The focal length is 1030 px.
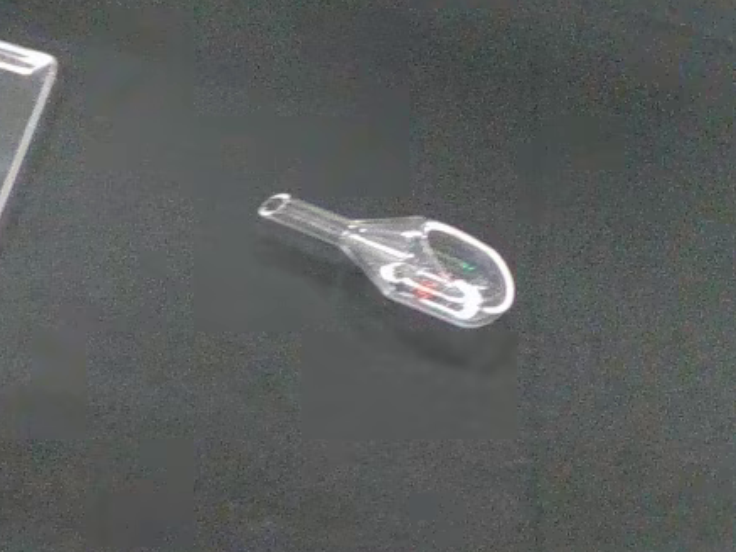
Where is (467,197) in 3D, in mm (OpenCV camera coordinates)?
(45, -36, 472)

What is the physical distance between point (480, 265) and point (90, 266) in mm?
159

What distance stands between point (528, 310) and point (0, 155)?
22.6cm

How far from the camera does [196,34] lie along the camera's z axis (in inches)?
18.91

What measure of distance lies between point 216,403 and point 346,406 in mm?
50

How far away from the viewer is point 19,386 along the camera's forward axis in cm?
34.8

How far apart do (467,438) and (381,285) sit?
7.3 cm

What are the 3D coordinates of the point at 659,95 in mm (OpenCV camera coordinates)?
(154, -96, 564)

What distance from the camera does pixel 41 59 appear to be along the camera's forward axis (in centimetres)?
44.0

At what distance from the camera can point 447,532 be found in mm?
367

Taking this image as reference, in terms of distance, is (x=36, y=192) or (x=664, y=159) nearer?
(x=36, y=192)

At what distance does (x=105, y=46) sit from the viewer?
0.458 m

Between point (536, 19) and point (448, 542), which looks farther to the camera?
point (536, 19)

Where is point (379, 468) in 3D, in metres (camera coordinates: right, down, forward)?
(0.004, 0.070, 0.373)

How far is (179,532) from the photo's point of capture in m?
0.335

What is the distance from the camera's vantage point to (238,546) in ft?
1.111

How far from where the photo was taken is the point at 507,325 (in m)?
0.434

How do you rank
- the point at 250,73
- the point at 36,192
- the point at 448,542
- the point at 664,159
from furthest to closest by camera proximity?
the point at 664,159
the point at 250,73
the point at 36,192
the point at 448,542

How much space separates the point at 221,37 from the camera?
484mm

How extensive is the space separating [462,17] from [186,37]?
155 millimetres

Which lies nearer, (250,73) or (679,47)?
(250,73)

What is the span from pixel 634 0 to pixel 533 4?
0.227 ft

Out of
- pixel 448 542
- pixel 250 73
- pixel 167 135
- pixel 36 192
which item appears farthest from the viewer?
pixel 250 73
